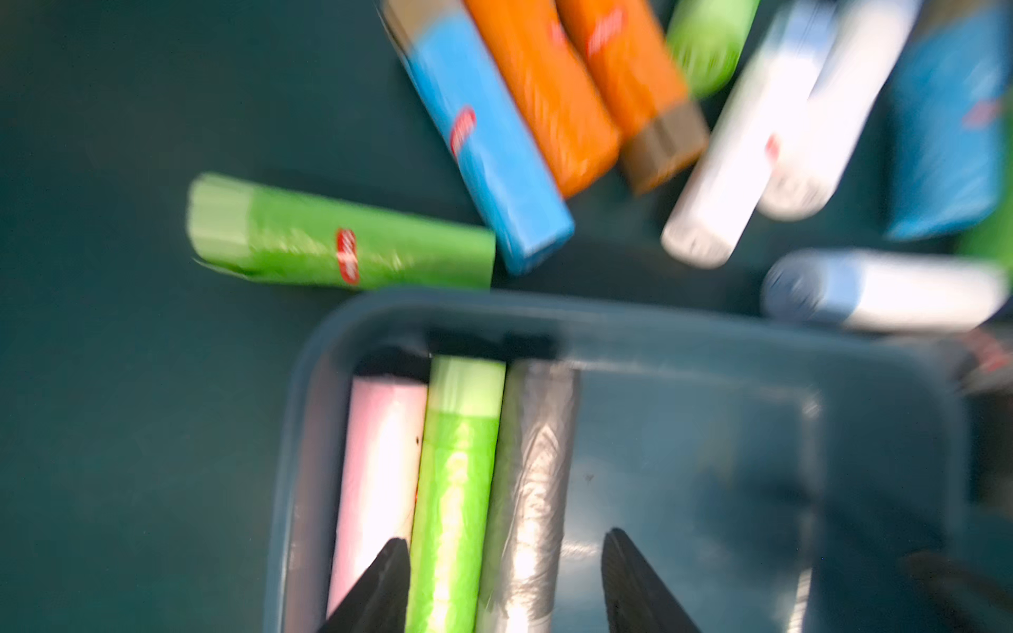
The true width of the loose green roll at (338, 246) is four centimetres.
